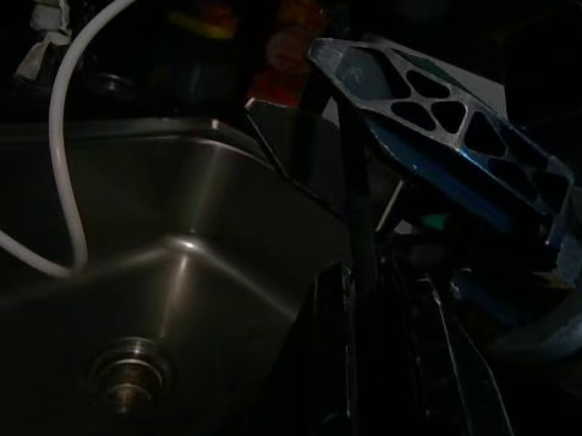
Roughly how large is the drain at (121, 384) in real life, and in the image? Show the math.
Real size ≈ 8.1 cm
Opposite edges: (101, 402), (159, 354)
Size in pixels = sqrt((159 - 101)^2 + (402 - 354)^2) = 75 px
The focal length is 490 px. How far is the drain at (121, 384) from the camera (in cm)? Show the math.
Distance = focal length * real size / size in pixels = 490 * 8.1 / 75 = 52.9 cm
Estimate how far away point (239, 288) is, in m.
0.702
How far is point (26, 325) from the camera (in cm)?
52.2
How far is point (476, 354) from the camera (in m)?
0.072
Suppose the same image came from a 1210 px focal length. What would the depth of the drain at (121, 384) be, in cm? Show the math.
Distance = focal length * real size / size in pixels = 1210 * 8.1 / 75 = 130.7 cm
